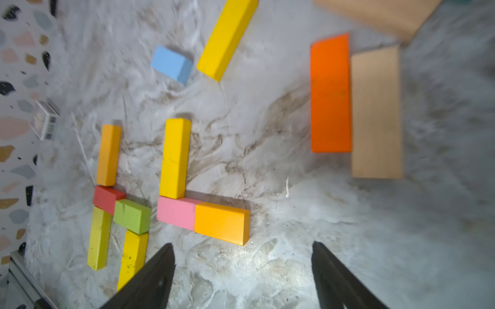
the pink block at pixel 175,214 depth estimate - 203 mm
width across the yellow block at pixel 175,158 - 32 mm
farther of the orange block at pixel 330,93 and the yellow block at pixel 175,158 - The yellow block
lens-to-tan block at pixel 377,112 distance - 127 mm
the tan block at pixel 377,112 span - 89 mm
the amber block at pixel 222,222 distance from lens - 176 mm
